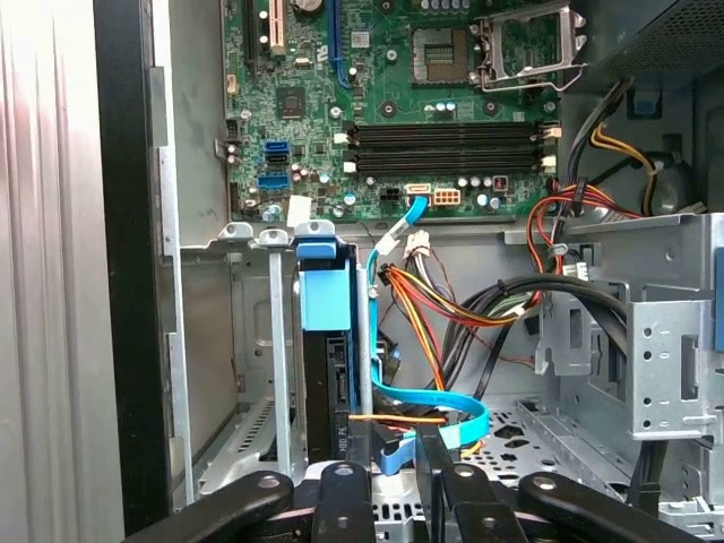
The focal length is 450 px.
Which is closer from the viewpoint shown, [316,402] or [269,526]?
[269,526]

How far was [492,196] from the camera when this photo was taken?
0.33 meters

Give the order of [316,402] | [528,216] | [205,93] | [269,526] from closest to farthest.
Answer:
[269,526] < [316,402] < [205,93] < [528,216]

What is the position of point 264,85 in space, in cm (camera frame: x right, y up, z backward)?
(-7.3, 14.2, -33.1)

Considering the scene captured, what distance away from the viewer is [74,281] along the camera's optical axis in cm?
35.4

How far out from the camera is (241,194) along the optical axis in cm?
33.3

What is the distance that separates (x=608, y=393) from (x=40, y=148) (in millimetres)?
457

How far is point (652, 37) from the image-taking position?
253 mm

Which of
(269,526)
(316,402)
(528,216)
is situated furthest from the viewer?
(528,216)

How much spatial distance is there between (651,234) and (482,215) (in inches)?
4.87

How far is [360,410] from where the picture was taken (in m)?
0.21

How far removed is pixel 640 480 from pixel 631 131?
10.12 inches

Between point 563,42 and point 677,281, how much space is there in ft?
0.62

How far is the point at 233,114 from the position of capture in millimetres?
332

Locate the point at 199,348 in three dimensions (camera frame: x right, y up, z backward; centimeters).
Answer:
(-9.7, -4.3, -26.8)

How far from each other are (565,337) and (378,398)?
137mm

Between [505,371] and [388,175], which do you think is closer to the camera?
[388,175]

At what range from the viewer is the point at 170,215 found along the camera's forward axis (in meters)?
0.18

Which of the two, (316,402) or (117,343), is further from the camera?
(316,402)

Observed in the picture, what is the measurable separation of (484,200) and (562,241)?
0.206 ft

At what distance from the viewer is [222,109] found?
0.33m

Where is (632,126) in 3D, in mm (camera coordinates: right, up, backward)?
(209, 116, -341)

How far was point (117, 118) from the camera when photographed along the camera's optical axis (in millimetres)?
175
